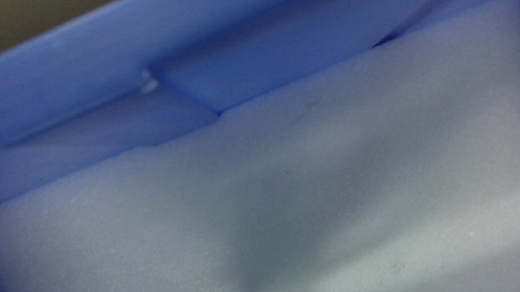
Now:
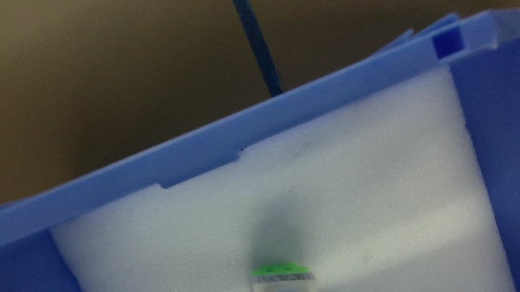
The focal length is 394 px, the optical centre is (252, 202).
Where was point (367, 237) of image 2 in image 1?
[398, 237]
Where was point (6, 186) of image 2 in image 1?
out of view
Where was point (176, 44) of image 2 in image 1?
out of view
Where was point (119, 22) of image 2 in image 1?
out of view
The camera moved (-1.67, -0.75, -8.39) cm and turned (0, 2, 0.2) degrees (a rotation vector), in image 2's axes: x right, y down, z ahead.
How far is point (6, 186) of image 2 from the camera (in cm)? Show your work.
Match in image 1: out of view, so can't triangulate
Depth by eye ≈ 28.6 cm
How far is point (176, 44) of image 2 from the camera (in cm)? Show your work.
Match in image 1: out of view, so can't triangulate
Depth by eye ≈ 27.5 cm
